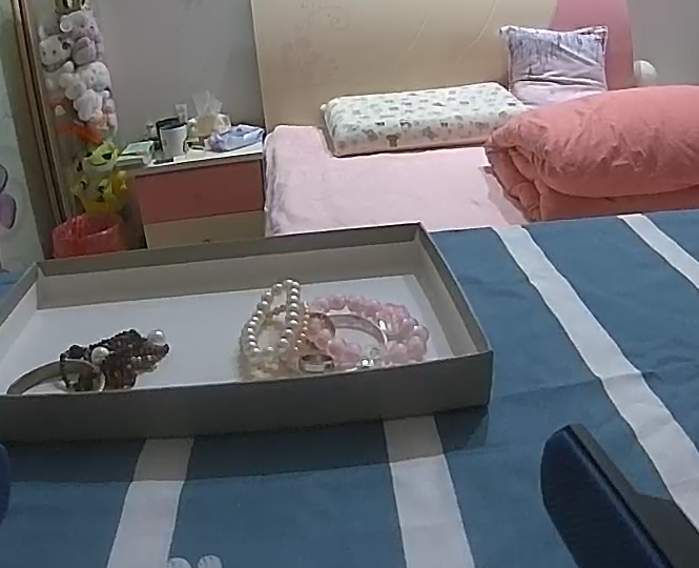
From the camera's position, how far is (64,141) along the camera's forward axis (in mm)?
2178

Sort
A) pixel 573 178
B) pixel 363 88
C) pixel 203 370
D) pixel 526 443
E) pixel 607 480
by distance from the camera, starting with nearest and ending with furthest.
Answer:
pixel 607 480, pixel 526 443, pixel 203 370, pixel 573 178, pixel 363 88

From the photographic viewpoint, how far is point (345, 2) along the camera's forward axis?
7.256 ft

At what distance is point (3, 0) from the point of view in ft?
6.449

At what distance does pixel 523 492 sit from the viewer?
29.0 centimetres

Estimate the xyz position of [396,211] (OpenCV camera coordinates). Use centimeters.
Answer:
(11.4, -17.1, 153.7)

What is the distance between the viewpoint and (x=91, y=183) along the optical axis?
220.1cm

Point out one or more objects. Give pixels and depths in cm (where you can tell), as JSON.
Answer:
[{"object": "shallow grey tray", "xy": [207, 413], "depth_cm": 33.6}, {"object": "silver bangle", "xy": [40, 378]}]

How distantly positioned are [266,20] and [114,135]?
72.4 centimetres

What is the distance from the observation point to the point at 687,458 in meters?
0.292

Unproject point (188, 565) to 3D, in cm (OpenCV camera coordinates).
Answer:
(-6.8, 12.5, 26.0)

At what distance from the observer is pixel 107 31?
2205 mm

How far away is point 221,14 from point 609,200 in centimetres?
162.1

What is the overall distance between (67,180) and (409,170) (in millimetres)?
1365

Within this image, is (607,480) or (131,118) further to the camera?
(131,118)

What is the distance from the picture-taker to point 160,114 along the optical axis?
2.357m

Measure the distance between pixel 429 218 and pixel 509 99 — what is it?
873 mm

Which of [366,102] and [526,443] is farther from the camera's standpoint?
[366,102]
